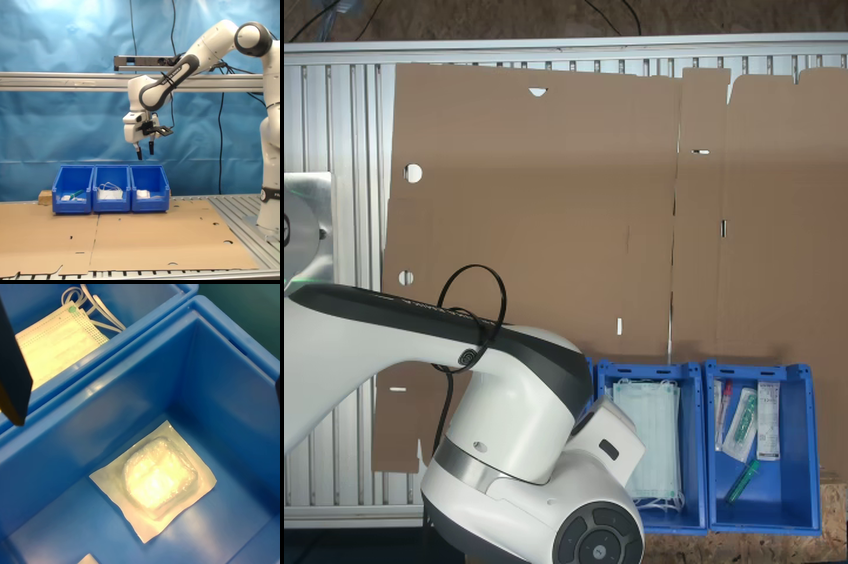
Which is nearer to us in this shot, the spot at (x=33, y=542) or the spot at (x=160, y=342)?
The spot at (x=160, y=342).

The blue plastic rectangular bin seen at (x=228, y=395) — depth?
0.259 m.

At what distance from the camera does the spot at (x=111, y=454) appear?
0.317 m.

How far is the spot at (x=55, y=448) from where the picture was taken?
0.230 m.

From the camera, how far is the spot at (x=180, y=365)?
0.276 m.

whats closer to the camera the spot at (x=40, y=401) or the spot at (x=130, y=421)
The spot at (x=40, y=401).

